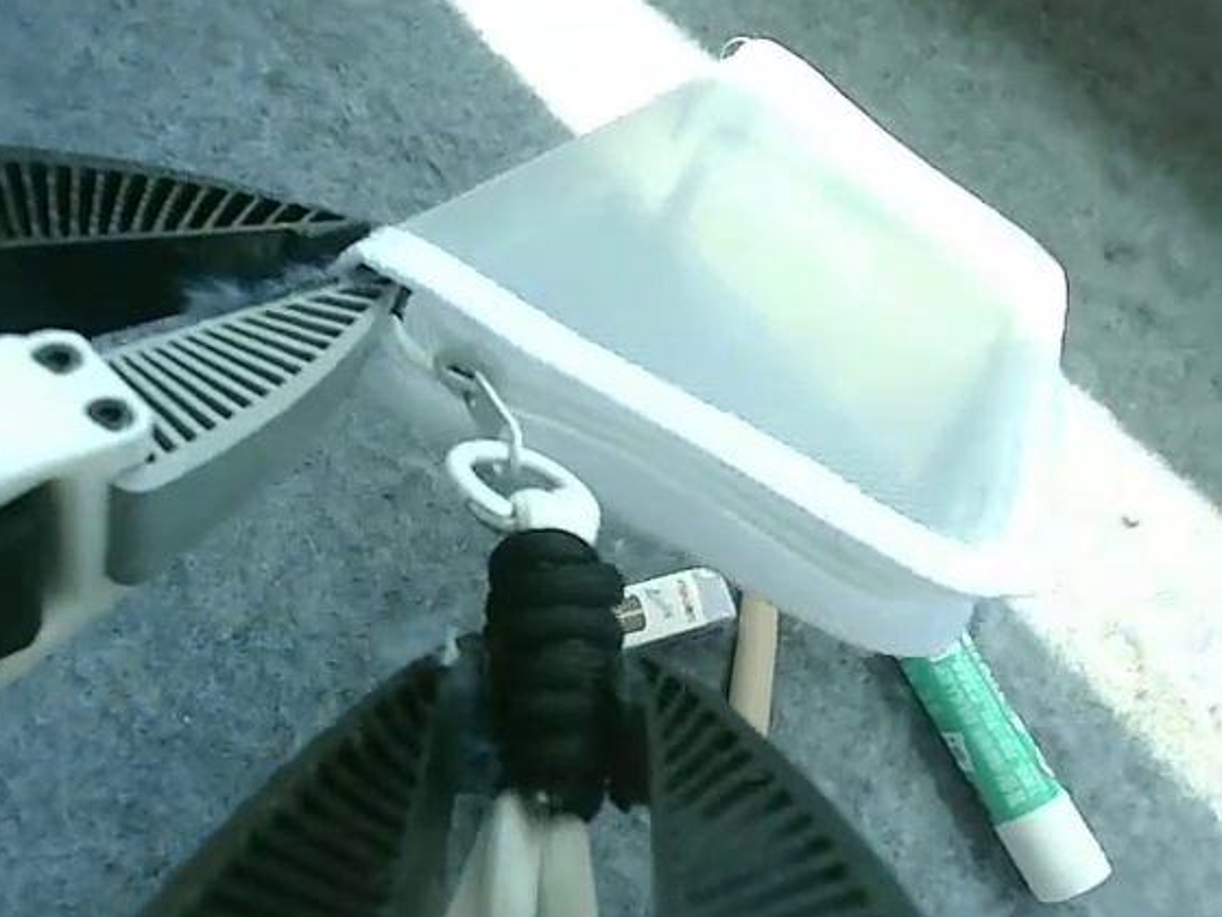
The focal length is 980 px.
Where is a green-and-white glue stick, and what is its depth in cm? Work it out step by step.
Pixel: (1052, 848)
Endpoints: (976, 786), (1037, 749)
Span in the image = sqrt((1037 - 976)^2 + (786 - 749)^2) = 71 px
Actual span: about 1.8 cm
Depth = focal length * actual span / span in the image = 980 * 1.8 / 71 = 24.8 cm
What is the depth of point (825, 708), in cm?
26.3
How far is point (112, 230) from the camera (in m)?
0.142
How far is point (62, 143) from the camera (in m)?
0.303
